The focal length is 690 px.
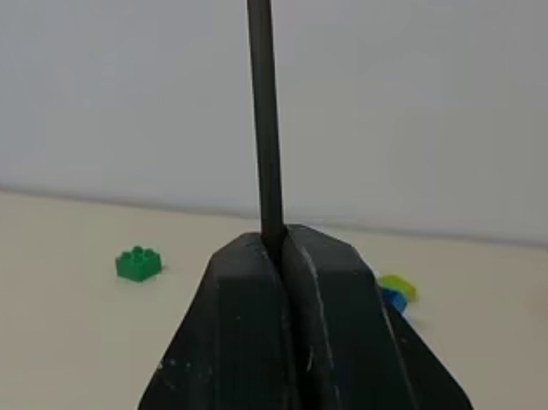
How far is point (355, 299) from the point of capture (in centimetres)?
7.4

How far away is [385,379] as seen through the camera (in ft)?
0.217

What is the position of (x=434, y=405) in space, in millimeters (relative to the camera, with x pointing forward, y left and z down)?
(66, -15, 19)

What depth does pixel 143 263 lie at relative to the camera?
659mm

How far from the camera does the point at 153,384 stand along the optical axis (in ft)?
0.221

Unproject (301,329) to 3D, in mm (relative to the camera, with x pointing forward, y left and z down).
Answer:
(74, -3, 14)

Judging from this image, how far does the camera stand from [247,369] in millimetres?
65

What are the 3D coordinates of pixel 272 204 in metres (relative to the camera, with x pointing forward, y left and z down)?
(0.100, 0.001, 0.000)

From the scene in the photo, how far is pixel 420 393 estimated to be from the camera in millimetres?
66

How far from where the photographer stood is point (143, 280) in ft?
2.139

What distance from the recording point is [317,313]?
0.072 metres

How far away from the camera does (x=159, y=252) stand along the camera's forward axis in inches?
27.61

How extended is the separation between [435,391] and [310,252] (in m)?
0.023

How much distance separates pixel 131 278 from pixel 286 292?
59.4cm
